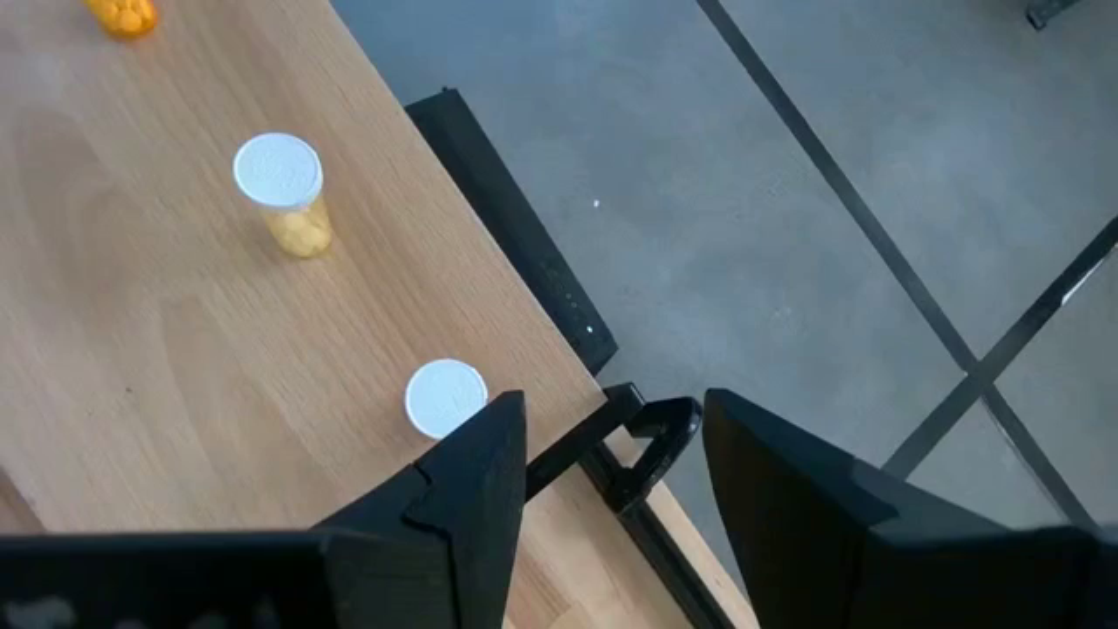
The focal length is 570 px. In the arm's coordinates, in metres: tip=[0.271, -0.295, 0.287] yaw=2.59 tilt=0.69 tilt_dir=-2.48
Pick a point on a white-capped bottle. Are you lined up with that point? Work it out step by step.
White-capped bottle: at (448, 399)
Going straight down, the gripper lands at: (497, 448)
Gap right in the picture ≈ -0.027 m
Gap up in the picture ≈ 0.012 m
Picture right, in the arm's axes = (cos(yaw), sin(yaw)) = (cos(2.59), sin(2.59)) = (-0.852, 0.524)
Picture up, in the arm's axes = (-sin(yaw), cos(yaw)) = (-0.524, -0.852)
Move = gap right × picture right + gap up × picture up = -0.027 × (-0.852, 0.524) + 0.012 × (-0.524, -0.852) = (0.017, -0.024) m
Target = tip + move = (0.271, -0.295) + (0.017, -0.024) = (0.288, -0.319) m
Distance to move = √(0.017² + (-0.024)²) = 0.029 m
Lined up (within 0.02 m)? 0.029 ≥ 0.02, so no
